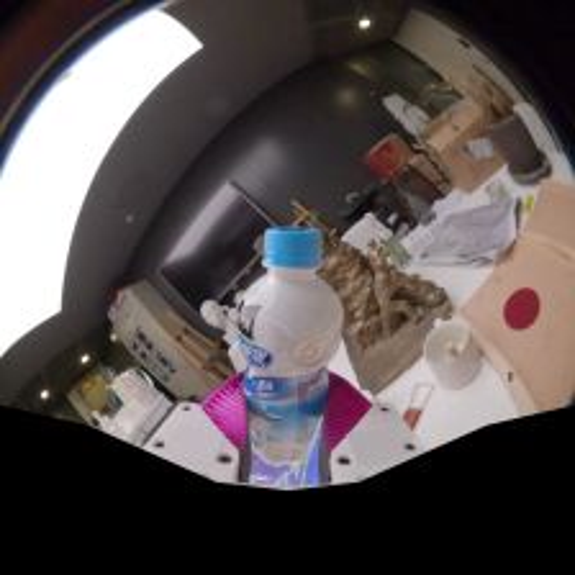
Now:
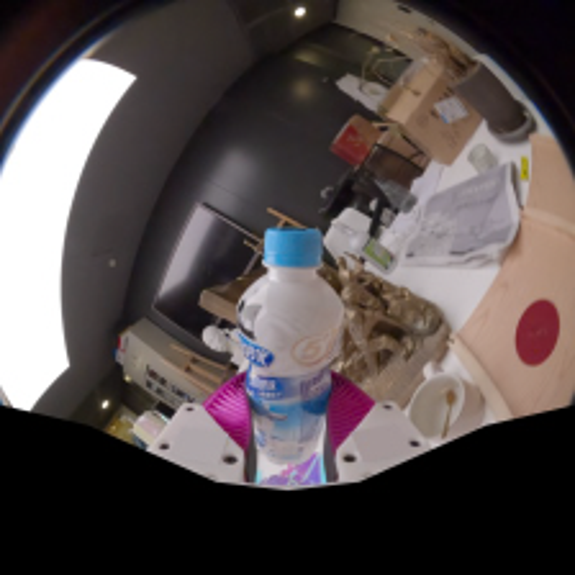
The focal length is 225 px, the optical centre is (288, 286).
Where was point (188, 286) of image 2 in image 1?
[197, 257]
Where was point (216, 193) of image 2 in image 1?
[246, 174]
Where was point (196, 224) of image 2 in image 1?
[220, 199]
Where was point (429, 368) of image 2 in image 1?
[439, 321]
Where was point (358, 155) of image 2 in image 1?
[388, 170]
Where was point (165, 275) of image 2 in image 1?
[178, 242]
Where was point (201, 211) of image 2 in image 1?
[228, 188]
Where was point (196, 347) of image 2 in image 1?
[191, 319]
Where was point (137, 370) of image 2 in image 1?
[126, 331]
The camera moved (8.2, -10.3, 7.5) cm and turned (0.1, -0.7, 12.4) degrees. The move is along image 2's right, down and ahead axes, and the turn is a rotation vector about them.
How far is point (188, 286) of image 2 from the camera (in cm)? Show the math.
Match in image 1: (197, 257)
Lens distortion: too large to triangulate
Depth by eye ≈ 242.7 cm
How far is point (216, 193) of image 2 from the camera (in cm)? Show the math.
Match in image 1: (246, 174)
Lens distortion: too large to triangulate
Depth by eye ≈ 219.5 cm
